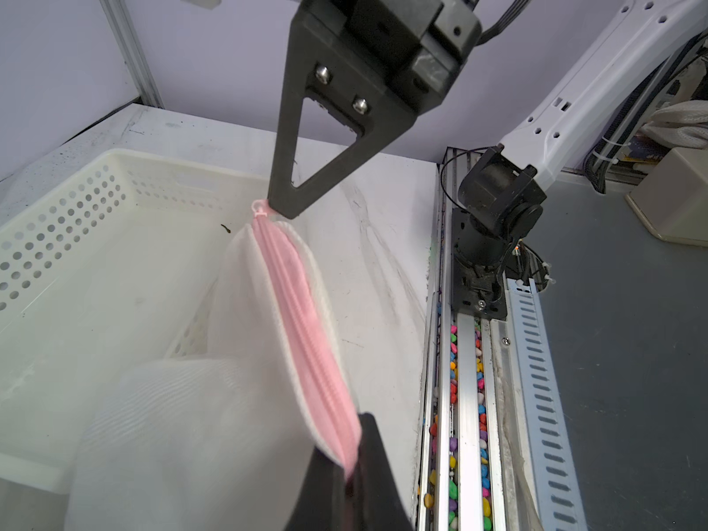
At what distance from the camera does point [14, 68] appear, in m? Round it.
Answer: The camera is 0.48 m from point [14, 68].
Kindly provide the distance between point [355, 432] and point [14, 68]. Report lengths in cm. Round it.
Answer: Around 76 cm.
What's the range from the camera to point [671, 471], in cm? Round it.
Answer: 30 cm or so.
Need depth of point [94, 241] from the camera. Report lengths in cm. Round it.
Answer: Depth: 42 cm.
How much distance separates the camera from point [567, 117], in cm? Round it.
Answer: It's roughly 30 cm from the lens.
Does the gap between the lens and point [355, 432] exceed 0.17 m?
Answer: no
